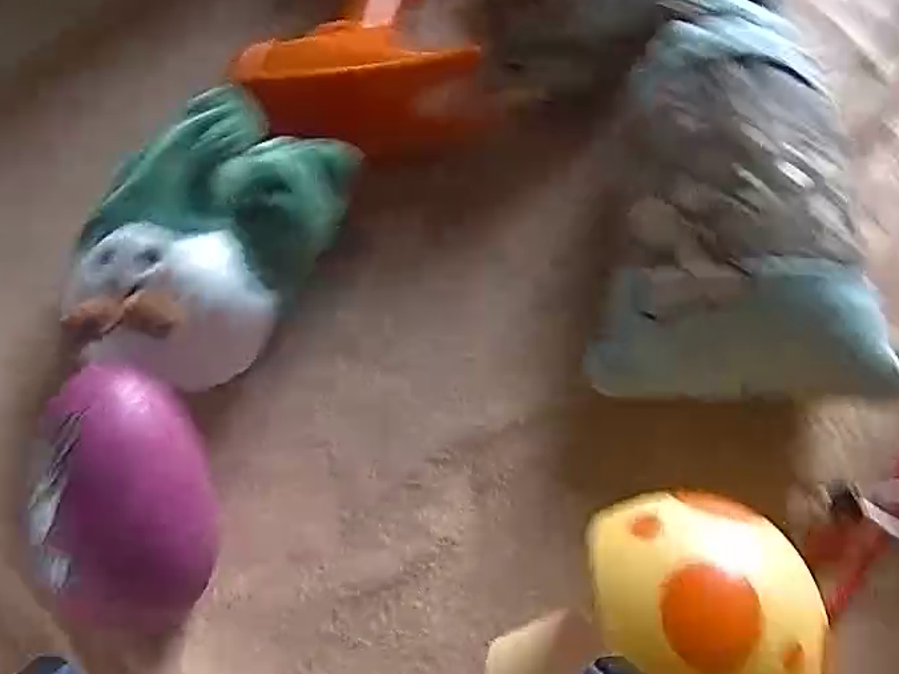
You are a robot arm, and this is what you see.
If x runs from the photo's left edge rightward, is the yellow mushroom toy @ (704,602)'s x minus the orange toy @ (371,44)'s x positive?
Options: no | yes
yes
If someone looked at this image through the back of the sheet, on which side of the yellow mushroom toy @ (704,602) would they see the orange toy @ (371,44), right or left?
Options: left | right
right
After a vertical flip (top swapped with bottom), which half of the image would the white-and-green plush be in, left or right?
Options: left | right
left
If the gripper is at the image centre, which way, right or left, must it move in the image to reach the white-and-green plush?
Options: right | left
left
